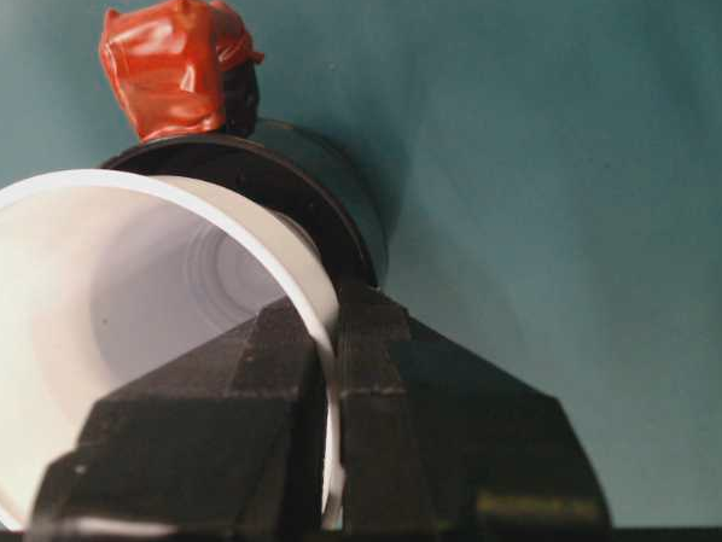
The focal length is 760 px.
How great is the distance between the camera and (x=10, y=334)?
0.449 feet

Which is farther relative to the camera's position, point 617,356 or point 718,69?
point 617,356

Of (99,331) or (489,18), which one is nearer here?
(99,331)

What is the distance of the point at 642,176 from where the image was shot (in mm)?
205

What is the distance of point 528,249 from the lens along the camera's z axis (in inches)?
8.38

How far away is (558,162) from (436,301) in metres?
0.052

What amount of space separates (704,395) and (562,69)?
0.105 metres

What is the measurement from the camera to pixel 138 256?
15.6 cm

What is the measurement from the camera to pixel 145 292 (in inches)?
6.33

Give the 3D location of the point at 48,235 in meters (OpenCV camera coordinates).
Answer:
(-0.054, -0.006, 0.132)

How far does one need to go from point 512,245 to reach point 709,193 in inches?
2.18

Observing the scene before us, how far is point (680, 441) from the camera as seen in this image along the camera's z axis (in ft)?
0.737

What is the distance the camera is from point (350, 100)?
8.12 inches

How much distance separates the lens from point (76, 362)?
5.78 inches

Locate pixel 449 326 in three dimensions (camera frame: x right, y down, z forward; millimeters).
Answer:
(26, 16, 221)

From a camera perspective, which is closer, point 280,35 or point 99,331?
point 99,331

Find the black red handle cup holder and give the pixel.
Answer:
(315, 187)

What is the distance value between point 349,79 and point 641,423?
0.133 meters
